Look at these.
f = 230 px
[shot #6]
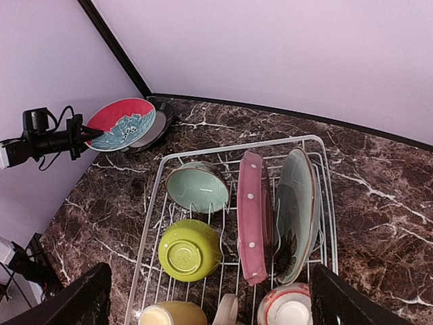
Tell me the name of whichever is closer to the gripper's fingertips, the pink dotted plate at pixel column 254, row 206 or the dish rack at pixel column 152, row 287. The pink dotted plate.
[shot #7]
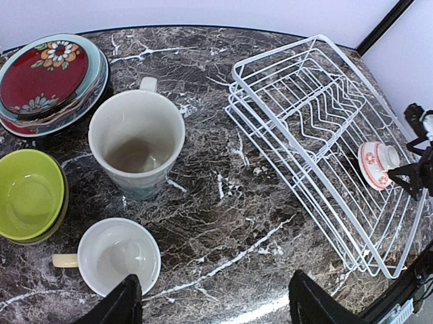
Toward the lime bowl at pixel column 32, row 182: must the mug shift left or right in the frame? Left.
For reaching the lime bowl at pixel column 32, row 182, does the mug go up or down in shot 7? Down.
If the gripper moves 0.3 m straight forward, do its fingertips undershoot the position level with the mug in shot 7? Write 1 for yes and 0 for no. 0
